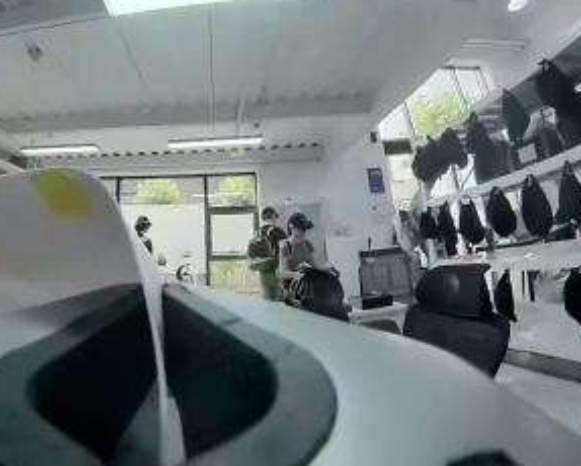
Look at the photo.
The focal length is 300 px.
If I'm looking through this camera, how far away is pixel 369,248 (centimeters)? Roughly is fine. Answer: 511 centimeters
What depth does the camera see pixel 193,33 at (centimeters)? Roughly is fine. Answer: 190 centimeters
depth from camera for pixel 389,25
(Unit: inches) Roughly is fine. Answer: 87 inches
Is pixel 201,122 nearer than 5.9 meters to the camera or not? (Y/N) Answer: Y
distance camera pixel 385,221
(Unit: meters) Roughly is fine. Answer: 5.20 meters
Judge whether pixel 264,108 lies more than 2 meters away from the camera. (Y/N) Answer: Y
